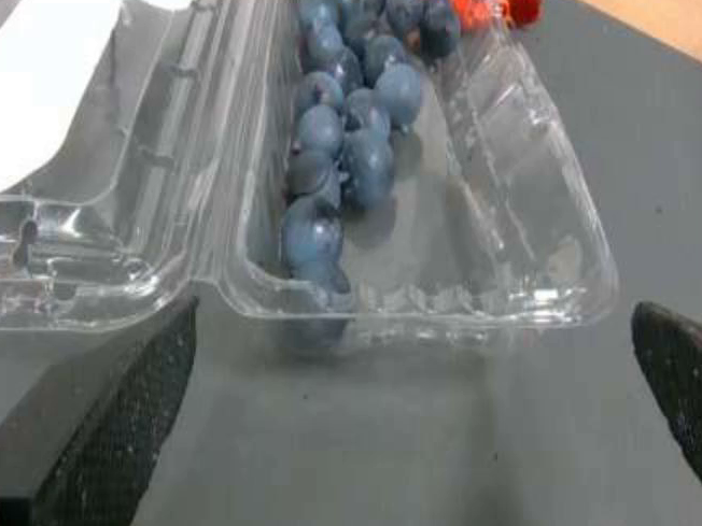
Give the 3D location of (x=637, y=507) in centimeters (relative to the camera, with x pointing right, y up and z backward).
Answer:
(8.4, -5.4, -14.8)

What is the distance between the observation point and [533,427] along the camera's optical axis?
15.6 centimetres

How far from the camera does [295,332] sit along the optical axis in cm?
15.5

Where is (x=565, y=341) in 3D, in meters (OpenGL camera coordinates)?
(0.076, -0.021, -0.181)

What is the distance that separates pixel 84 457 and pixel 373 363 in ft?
0.30

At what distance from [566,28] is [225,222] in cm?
30.3

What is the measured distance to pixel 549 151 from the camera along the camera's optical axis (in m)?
0.17

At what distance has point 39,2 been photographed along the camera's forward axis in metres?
0.18

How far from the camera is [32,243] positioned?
12.9 cm

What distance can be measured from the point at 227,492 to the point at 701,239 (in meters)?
0.23

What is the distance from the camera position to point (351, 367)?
0.505ft

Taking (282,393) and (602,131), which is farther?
(602,131)

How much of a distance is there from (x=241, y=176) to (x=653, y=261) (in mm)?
178

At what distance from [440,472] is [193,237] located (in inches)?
3.16

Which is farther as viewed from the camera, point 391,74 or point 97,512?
point 391,74

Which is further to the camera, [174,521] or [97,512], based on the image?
[174,521]

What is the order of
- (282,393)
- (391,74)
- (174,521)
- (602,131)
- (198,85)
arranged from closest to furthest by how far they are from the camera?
1. (174,521)
2. (282,393)
3. (198,85)
4. (391,74)
5. (602,131)

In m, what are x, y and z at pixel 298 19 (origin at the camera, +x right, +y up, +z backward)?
(-0.023, 0.081, -0.236)

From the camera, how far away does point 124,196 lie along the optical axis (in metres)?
0.13

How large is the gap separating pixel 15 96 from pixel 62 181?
33 millimetres

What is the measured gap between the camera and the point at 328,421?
0.465 ft

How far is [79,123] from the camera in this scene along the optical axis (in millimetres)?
144

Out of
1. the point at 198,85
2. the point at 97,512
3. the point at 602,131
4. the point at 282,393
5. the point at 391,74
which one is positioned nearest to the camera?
the point at 97,512
